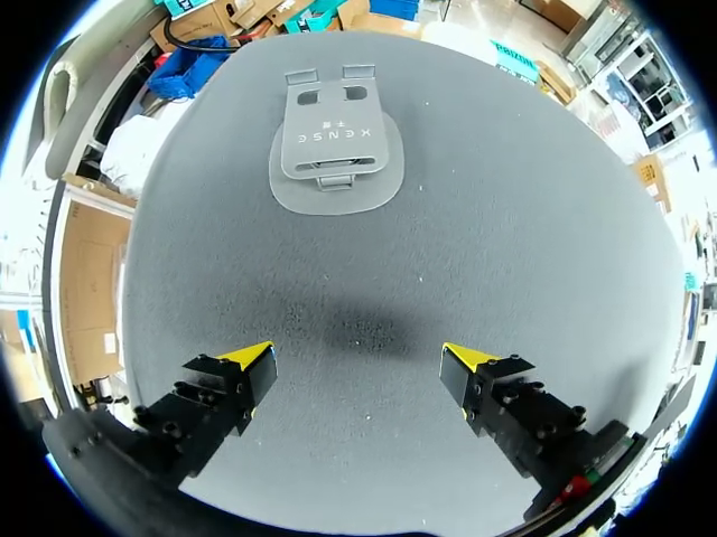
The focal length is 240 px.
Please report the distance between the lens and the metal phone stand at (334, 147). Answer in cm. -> about 11.5 cm
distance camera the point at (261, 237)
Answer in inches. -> about 5.0 in
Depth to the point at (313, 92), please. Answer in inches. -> about 4.8 in
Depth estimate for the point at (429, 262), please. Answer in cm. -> about 12.8 cm
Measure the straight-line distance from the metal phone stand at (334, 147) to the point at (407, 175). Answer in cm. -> about 4.6 cm
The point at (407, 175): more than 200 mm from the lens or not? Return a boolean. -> false
